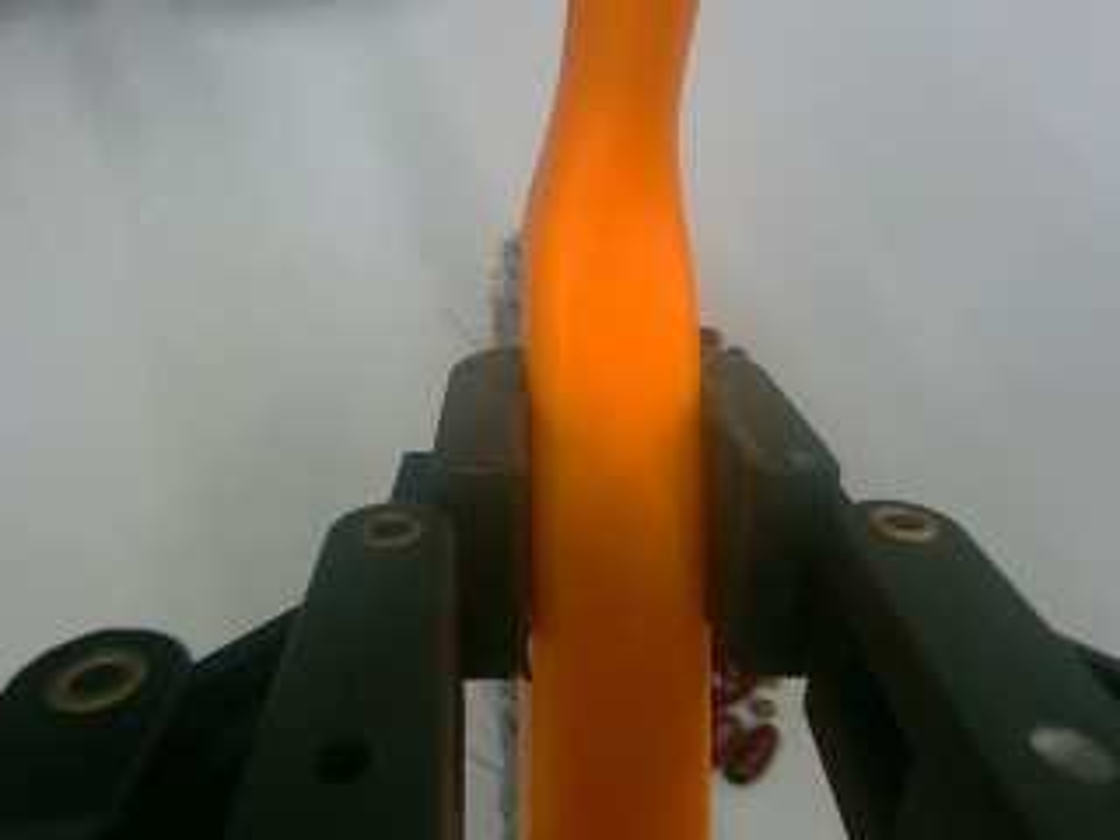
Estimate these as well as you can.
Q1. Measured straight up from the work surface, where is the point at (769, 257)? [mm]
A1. 0

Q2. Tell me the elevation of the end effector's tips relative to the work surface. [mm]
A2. 87

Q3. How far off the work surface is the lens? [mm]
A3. 197

